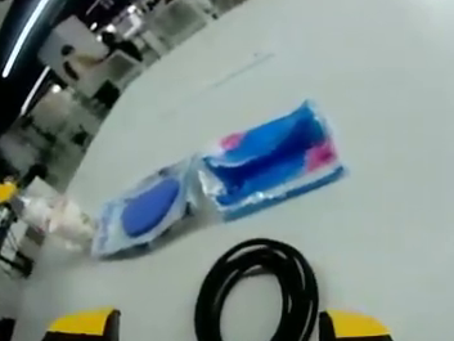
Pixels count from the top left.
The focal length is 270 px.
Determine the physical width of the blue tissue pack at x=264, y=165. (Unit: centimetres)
13.5 cm

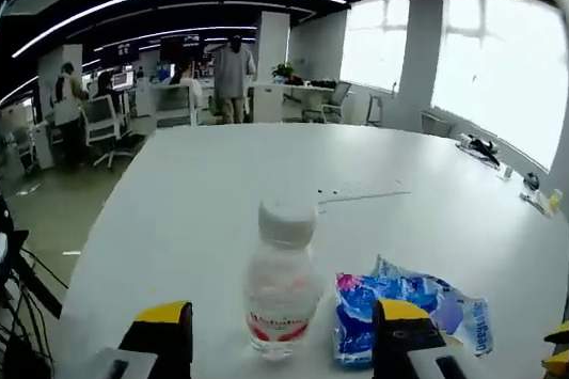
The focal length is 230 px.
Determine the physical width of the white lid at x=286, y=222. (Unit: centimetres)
2.9 cm

